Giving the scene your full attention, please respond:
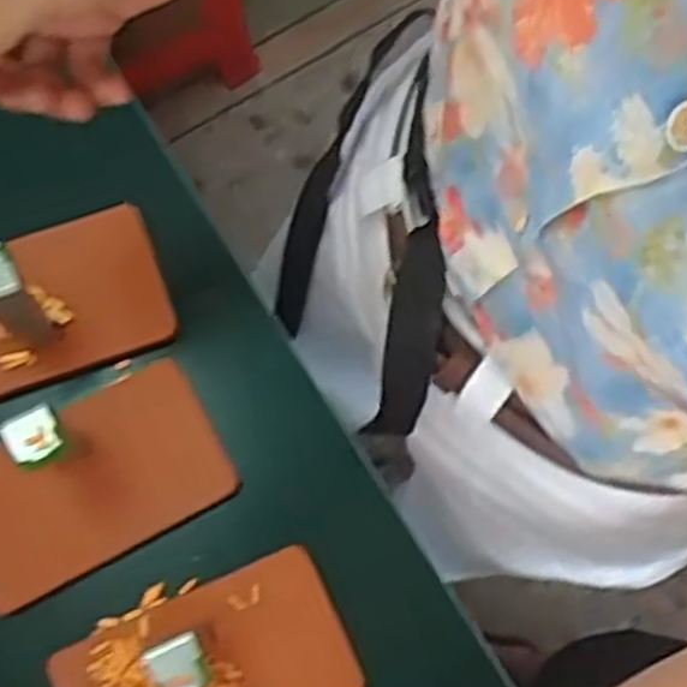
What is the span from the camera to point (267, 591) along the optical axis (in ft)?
1.896

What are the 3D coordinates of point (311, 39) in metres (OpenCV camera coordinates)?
(-0.048, -0.441, 1.393)

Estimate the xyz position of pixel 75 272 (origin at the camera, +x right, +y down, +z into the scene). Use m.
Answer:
(-0.177, -0.047, 0.617)

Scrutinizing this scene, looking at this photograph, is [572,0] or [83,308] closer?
[572,0]

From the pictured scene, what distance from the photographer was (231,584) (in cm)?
57.8

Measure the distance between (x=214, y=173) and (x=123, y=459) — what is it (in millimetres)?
820

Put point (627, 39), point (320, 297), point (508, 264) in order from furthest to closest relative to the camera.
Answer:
1. point (320, 297)
2. point (508, 264)
3. point (627, 39)

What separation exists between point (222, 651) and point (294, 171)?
905 mm

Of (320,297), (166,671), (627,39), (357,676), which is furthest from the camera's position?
(320,297)

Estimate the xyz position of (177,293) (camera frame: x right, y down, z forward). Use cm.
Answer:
(-12.0, -3.5, 67.9)

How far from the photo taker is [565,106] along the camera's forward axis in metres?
0.257

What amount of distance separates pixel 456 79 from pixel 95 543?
391mm

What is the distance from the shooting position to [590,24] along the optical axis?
240 mm

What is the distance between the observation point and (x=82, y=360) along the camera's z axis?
24.04 inches

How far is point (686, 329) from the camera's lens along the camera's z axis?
242 millimetres

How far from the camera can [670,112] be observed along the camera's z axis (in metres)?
0.234

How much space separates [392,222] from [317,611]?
0.255 metres

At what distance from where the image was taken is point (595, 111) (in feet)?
0.816

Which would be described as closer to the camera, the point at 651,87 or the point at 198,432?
the point at 651,87

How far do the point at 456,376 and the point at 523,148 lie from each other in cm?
16.8

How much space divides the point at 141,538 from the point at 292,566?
96 mm

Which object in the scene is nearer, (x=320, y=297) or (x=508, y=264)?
(x=508, y=264)

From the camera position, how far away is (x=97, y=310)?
2.016ft
